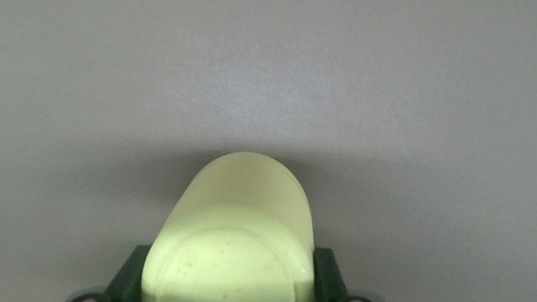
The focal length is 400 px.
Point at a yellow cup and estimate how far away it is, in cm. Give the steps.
Pixel: (227, 272)
Endpoints: (146, 259), (311, 259)
Size in the image = 311 - 146 = 165 px
Physical size ~ 5.6 cm
Depth = focal length * physical size / size in the image = 400 * 5.6 / 165 = 13.6 cm
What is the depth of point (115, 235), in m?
0.221
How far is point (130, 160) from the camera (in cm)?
22.2
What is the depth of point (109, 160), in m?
0.222
